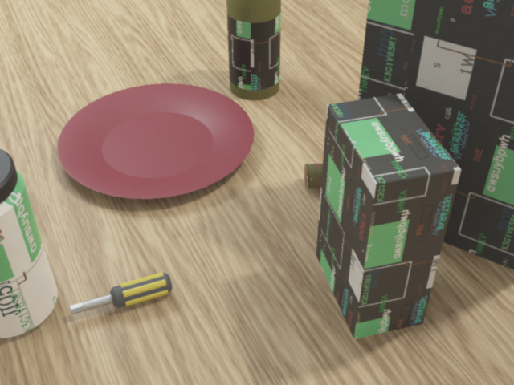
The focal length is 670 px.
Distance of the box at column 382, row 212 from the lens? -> 17.9 inches
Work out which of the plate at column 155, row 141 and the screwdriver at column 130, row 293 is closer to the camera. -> the screwdriver
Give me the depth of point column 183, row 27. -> 37.9 inches
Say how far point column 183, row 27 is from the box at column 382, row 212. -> 23.6 inches
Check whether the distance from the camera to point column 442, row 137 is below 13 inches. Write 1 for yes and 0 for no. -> 0
